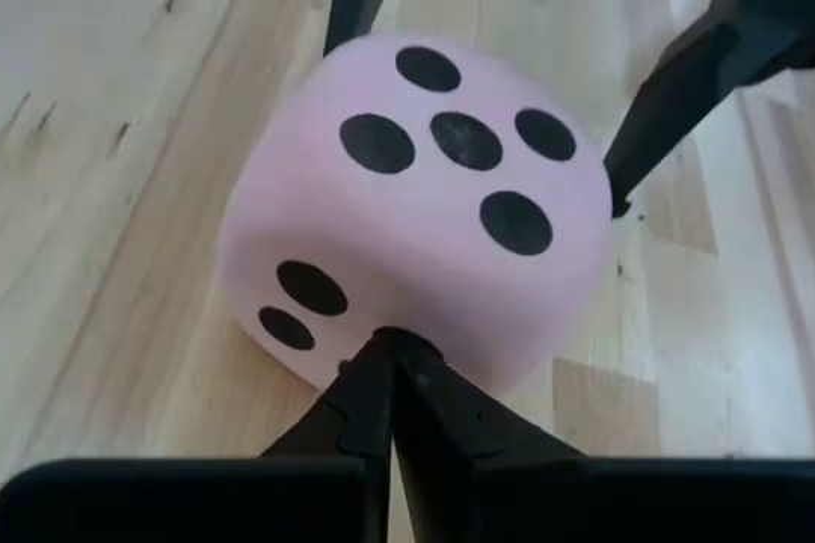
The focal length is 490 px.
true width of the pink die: 0.077 m.
